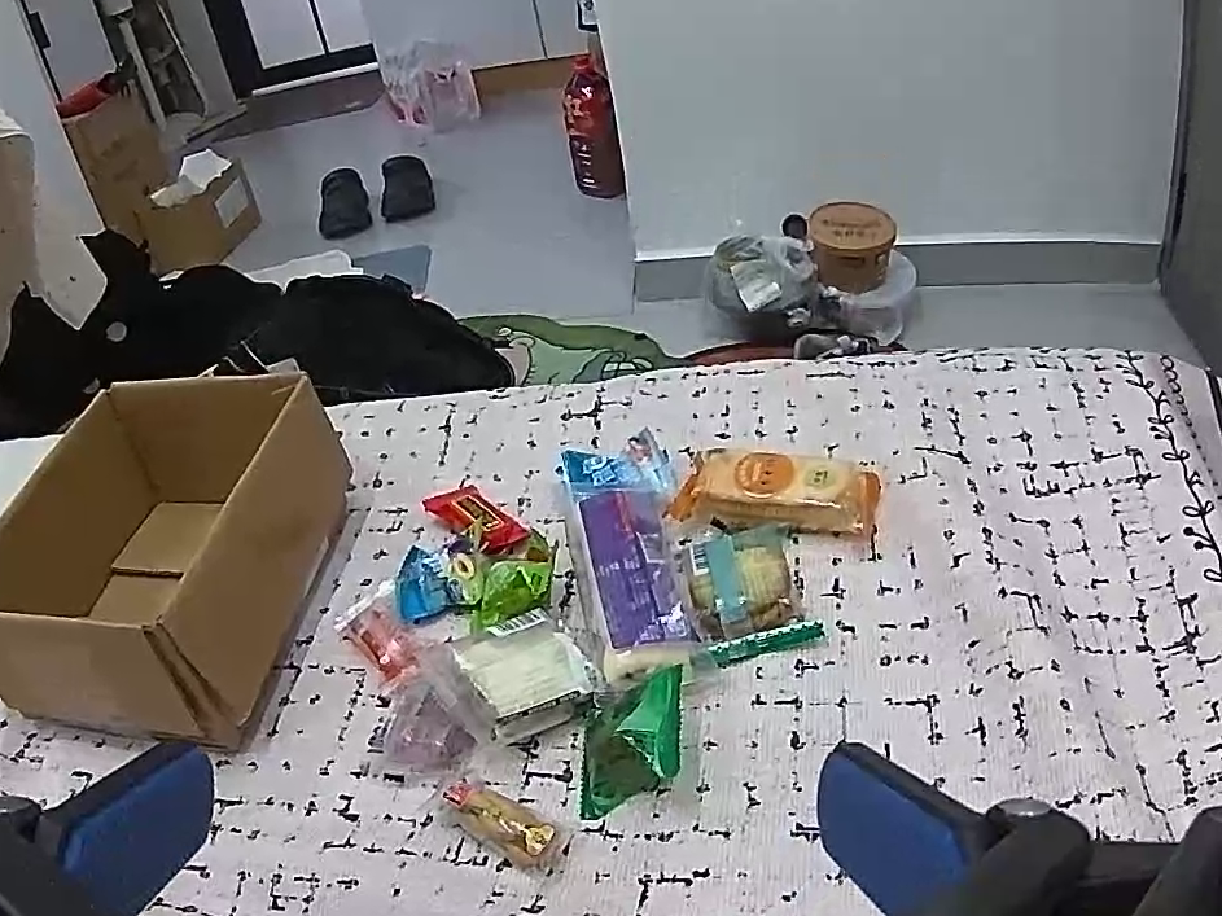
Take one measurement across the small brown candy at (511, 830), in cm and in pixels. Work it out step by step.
Actual span ≈ 5.7 cm
Endpoints: (444, 790), (559, 859)
Span in pixels = sqrt((559 - 444)^2 + (859 - 790)^2) = 134 px
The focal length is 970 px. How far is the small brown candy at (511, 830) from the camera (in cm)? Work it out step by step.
Depth = focal length * actual span / span in pixels = 970 * 5.7 / 134 = 41.3 cm
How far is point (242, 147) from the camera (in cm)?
282.7
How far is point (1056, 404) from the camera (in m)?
0.50
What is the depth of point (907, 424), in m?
0.51
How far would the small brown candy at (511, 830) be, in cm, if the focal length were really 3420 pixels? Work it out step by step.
Depth = focal length * actual span / span in pixels = 3420 * 5.7 / 134 = 145.5 cm
